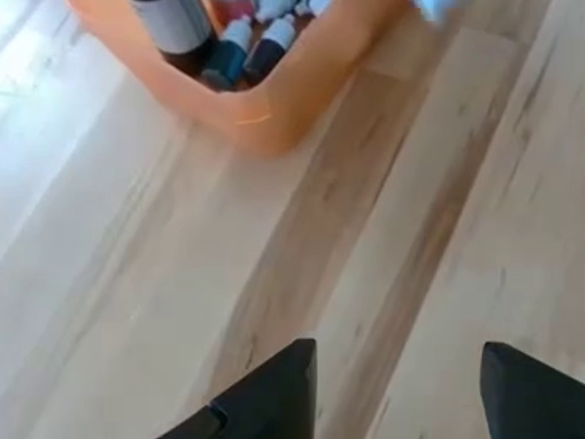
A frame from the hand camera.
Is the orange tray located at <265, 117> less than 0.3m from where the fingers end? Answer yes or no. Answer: yes
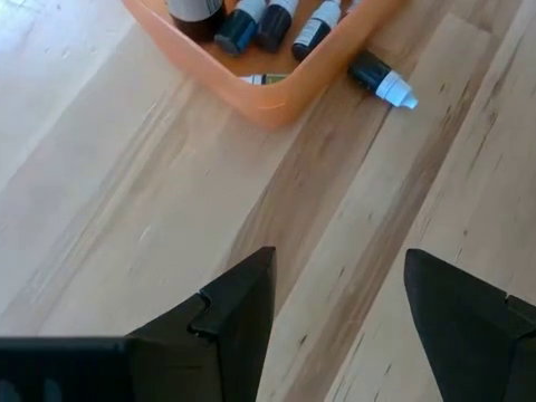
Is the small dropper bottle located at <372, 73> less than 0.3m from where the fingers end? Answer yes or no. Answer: yes
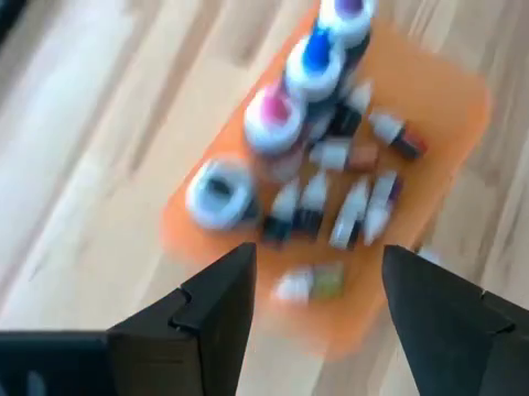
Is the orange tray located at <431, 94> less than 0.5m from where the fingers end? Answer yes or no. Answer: yes
